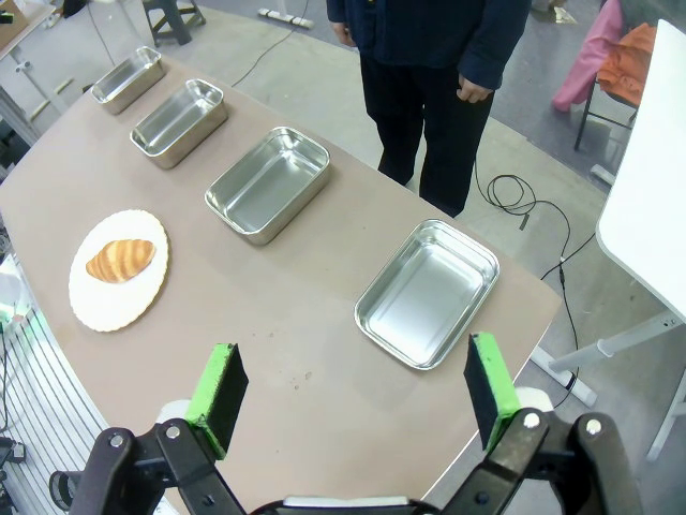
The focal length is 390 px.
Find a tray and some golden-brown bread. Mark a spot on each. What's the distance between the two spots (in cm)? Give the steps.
Tray: at (415, 310), depth ≈ 52.2 cm
Golden-brown bread: at (122, 260), depth ≈ 56.4 cm
Gap across the image ≈ 46.4 cm
Depth gap = 56.4 - 52.2 = 4.2 cm
Straight-line distance = √(gap across the image² + depth gap²) = √(46.4² + 4.2²) = 46.6 cm
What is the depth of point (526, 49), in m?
2.01
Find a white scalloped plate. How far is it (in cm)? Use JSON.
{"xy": [105, 306], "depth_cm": 56.1}
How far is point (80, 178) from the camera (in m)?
0.70
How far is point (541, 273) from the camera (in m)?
1.45
